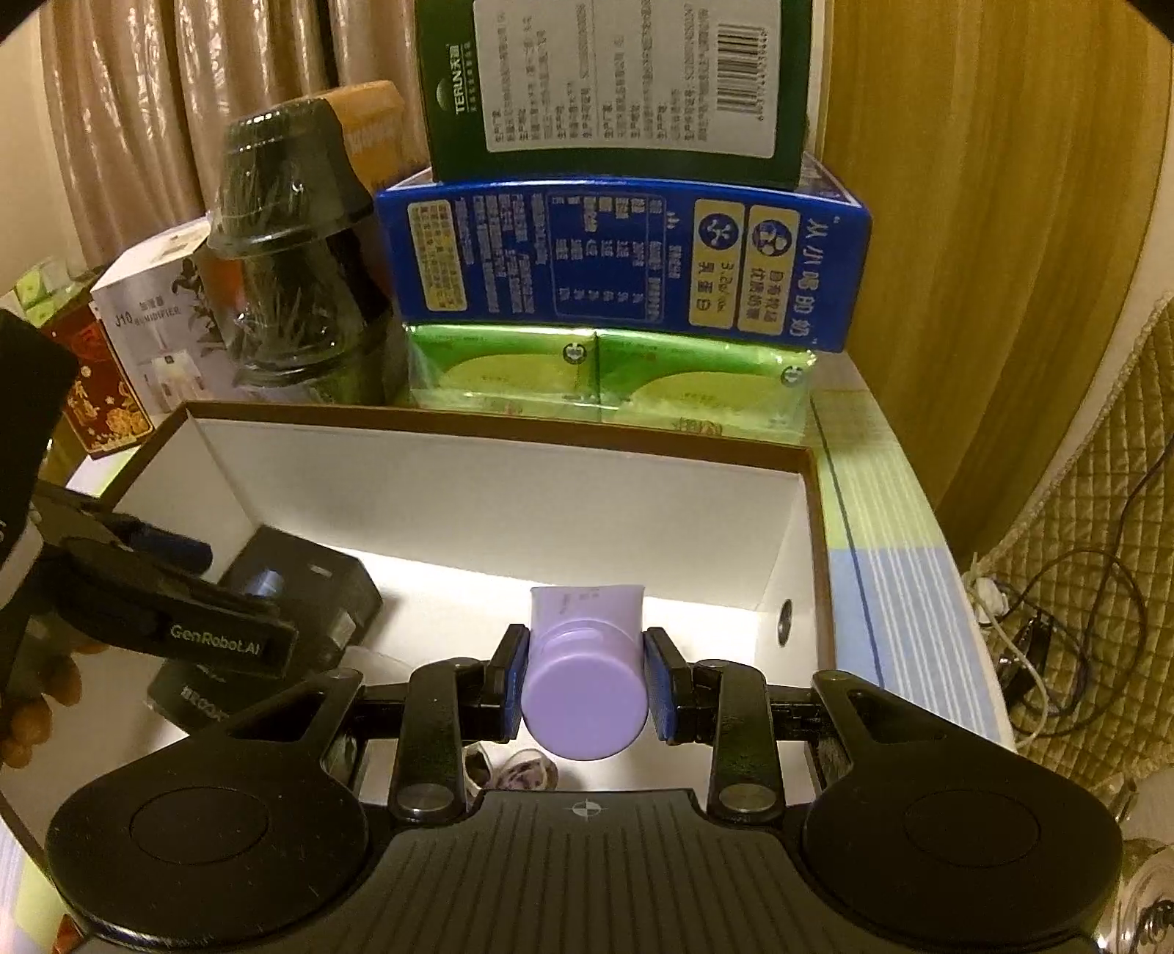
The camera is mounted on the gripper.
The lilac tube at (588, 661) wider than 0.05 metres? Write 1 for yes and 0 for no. 0
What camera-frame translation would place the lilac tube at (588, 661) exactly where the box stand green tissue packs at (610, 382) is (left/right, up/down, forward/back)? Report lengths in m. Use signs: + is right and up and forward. (0.016, 0.108, 0.229)
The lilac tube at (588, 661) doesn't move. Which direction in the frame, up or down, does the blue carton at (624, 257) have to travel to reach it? down
